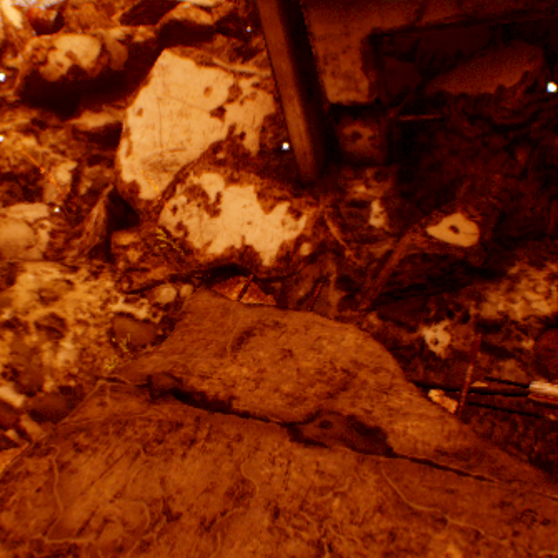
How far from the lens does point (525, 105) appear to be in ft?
11.9

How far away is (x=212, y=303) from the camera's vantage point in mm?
3591

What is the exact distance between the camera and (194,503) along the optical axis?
2.11 m

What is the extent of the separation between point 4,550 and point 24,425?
7.70 feet

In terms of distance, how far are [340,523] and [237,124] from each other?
4.15m

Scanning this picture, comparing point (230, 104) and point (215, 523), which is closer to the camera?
point (215, 523)

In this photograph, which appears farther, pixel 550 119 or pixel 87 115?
pixel 87 115

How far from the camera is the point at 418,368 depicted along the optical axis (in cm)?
358

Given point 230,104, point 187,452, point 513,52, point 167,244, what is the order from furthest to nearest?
point 230,104 > point 167,244 > point 513,52 > point 187,452

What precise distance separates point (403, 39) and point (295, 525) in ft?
15.8

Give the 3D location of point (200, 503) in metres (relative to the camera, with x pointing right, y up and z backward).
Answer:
(-0.33, -0.93, -2.11)

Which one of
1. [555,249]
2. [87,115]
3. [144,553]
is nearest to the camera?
[144,553]

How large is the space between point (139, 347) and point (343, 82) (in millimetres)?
2582

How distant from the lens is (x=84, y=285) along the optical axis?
450 centimetres

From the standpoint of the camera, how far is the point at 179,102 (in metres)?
5.61

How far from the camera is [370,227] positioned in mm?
4212

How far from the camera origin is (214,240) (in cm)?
473

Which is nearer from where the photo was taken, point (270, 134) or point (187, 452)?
point (187, 452)

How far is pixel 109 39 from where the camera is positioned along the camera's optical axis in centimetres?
682

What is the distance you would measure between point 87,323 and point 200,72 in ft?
9.73

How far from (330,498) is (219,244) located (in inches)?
117

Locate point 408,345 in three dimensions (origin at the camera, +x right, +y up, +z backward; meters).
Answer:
(0.86, -0.46, -3.64)

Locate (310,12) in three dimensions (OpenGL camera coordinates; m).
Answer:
(0.18, 1.62, -3.43)
